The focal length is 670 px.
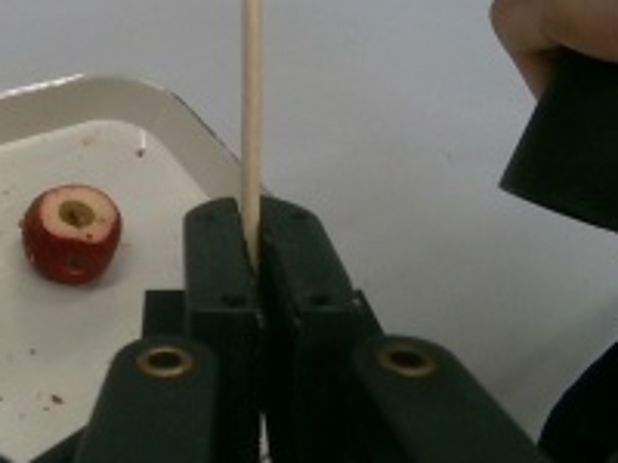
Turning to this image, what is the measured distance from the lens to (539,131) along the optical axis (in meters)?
0.143

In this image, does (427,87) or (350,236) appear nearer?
(350,236)

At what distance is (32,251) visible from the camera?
0.187 m

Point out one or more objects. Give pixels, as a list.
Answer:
- thin wooden skewer (254,32)

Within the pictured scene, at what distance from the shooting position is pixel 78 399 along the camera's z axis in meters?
0.177

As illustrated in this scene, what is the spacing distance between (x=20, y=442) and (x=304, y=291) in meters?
0.121

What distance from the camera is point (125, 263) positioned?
213 mm

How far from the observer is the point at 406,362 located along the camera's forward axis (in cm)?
7.2

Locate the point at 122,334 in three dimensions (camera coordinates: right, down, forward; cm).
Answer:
(-5.6, 3.1, 19.5)

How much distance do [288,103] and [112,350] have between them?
0.531ft

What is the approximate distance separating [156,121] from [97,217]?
0.072m

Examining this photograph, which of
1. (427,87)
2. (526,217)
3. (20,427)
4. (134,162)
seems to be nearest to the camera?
(20,427)

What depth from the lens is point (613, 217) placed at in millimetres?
142

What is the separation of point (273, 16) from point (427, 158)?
0.382 ft

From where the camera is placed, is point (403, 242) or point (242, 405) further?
point (403, 242)

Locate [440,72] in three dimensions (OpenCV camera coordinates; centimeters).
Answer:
(6.9, -8.7, 38.4)

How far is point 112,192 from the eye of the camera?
0.757 ft

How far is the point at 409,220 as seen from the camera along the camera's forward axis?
28.9 cm
